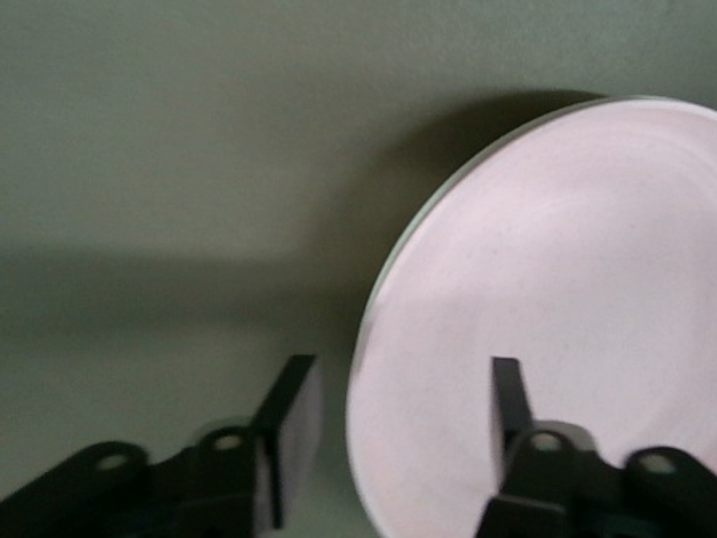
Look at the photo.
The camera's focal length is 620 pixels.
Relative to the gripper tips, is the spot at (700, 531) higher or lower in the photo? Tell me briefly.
In the photo, the spot at (700, 531) appears lower than the gripper tips.
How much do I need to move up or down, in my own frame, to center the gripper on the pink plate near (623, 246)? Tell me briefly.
1.2 inches up relative to the gripper axis.
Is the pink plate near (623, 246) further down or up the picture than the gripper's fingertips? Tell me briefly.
The pink plate near (623, 246) is further up in the picture.
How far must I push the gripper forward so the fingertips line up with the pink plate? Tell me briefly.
3.0 inches in the pointing direction.
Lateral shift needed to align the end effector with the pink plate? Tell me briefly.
Just about 3.1 inches right.
